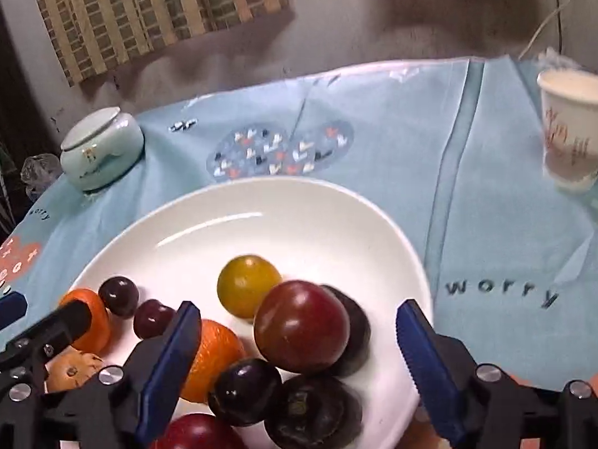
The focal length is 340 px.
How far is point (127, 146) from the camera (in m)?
0.43
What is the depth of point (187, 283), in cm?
24.4
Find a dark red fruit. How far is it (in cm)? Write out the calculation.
Location: (301, 325)
Opposite edges: (257, 310), (346, 344)
Apparent span = √((346 - 257)² + (344 - 310)²) = 95 px
Physical span ≈ 4.1 cm
Depth = focal length × physical span / apparent span = 340 × 4.1 / 95 = 14.7 cm
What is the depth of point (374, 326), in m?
0.17
